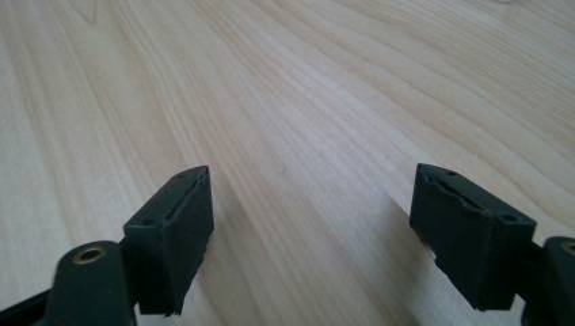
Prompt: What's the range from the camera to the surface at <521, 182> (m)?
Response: 0.112

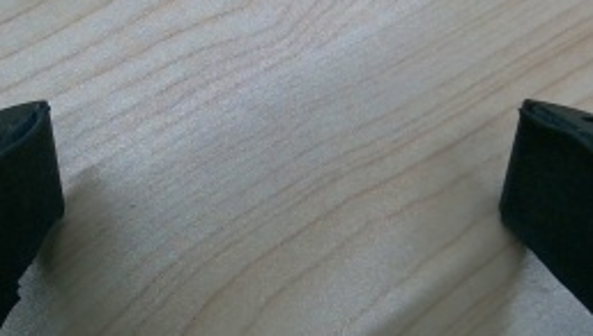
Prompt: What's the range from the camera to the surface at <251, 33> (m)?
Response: 0.112

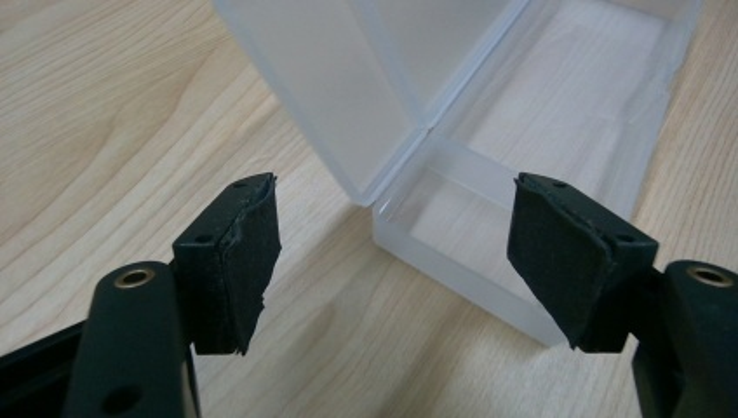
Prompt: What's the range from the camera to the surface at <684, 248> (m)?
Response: 0.141

